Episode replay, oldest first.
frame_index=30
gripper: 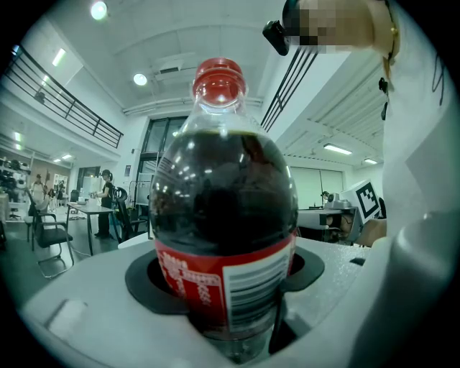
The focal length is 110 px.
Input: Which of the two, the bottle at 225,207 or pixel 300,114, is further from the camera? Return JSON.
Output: {"value": "pixel 300,114"}
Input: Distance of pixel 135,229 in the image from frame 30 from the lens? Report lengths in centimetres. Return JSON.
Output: {"value_cm": 138}
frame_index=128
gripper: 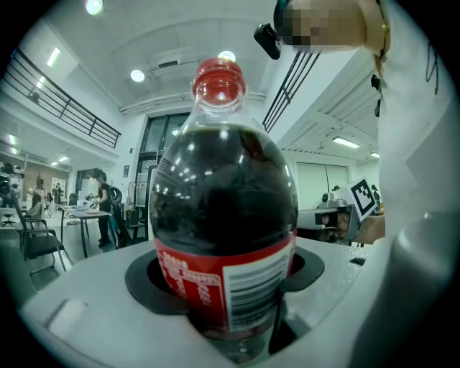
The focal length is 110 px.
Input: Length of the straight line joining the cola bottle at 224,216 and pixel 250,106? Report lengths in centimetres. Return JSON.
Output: {"value_cm": 434}
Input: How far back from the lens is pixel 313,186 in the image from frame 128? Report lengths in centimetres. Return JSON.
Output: {"value_cm": 360}
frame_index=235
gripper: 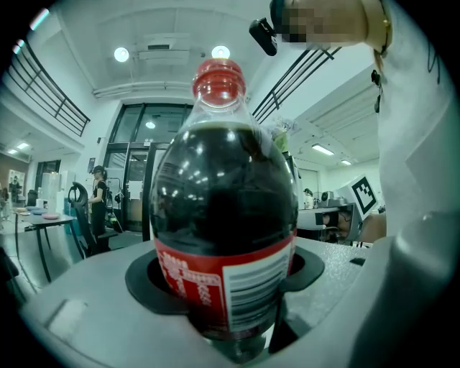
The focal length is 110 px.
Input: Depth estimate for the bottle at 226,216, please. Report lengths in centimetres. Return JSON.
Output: {"value_cm": 5}
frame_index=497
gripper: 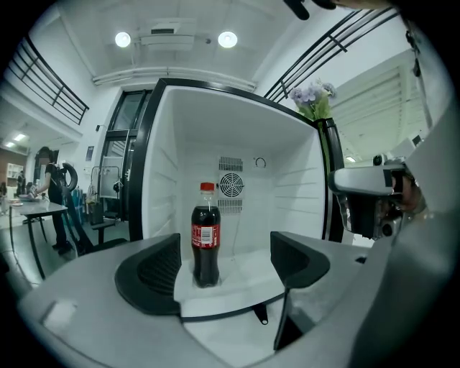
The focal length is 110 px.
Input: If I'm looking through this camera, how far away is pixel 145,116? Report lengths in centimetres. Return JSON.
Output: {"value_cm": 13}
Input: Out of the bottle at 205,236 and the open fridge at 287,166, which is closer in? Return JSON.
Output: {"value": "bottle"}
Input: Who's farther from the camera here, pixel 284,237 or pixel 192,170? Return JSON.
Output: {"value": "pixel 192,170"}
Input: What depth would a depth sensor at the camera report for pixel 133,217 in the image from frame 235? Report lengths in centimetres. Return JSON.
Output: {"value_cm": 253}
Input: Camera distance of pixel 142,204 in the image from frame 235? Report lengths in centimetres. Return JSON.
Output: {"value_cm": 23}
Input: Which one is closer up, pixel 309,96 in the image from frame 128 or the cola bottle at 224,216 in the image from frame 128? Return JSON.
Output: {"value": "cola bottle at 224,216 in the image from frame 128"}
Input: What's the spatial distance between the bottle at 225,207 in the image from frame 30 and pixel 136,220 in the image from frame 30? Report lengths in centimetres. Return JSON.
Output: {"value_cm": 218}
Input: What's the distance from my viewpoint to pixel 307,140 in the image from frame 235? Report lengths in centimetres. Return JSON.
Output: {"value_cm": 269}
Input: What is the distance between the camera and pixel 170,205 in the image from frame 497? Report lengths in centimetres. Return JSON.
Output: {"value_cm": 24}
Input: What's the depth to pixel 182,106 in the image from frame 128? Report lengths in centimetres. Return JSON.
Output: {"value_cm": 334}
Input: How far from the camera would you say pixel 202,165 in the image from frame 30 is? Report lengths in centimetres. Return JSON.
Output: {"value_cm": 5}
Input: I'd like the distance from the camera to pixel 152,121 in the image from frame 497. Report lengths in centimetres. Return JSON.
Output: {"value_cm": 13}
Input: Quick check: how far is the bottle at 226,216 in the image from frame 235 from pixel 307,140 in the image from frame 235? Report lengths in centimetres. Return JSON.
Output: {"value_cm": 371}
